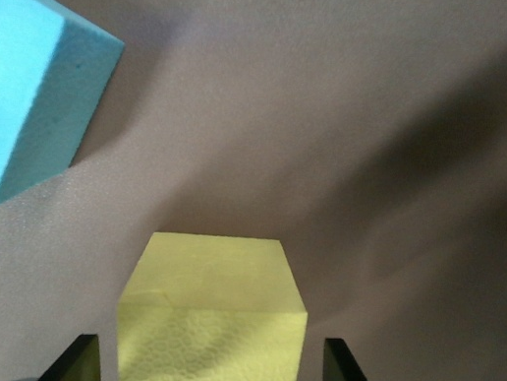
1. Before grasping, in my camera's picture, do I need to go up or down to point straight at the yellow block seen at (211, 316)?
Go up to aim at the yellow block seen at (211, 316).
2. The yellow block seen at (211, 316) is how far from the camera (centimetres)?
I'd say 11.9 cm.
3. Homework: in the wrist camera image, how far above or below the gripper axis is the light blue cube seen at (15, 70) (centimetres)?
Jog 10.5 cm up.
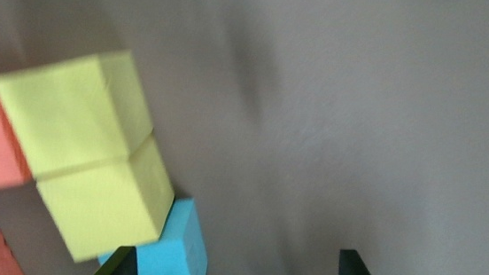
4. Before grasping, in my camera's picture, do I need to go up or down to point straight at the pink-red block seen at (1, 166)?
Go up to aim at the pink-red block seen at (1, 166).
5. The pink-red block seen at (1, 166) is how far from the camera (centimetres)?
I'd say 20.5 cm.
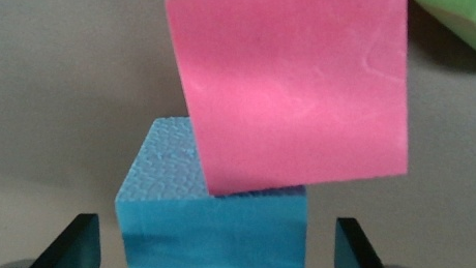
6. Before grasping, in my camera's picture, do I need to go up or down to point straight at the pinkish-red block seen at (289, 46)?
Go up to aim at the pinkish-red block seen at (289, 46).
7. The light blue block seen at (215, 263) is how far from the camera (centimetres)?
I'd say 13.1 cm.
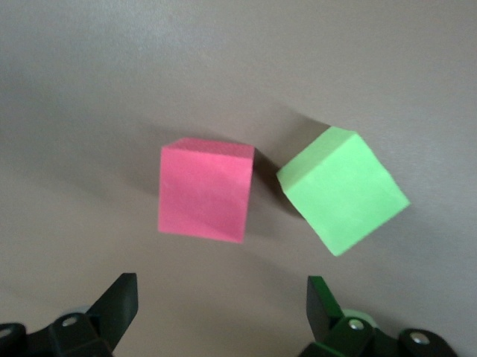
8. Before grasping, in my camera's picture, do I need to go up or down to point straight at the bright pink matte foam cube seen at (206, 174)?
Go up to aim at the bright pink matte foam cube seen at (206, 174).
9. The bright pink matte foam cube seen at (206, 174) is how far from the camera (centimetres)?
I'd say 18.9 cm.
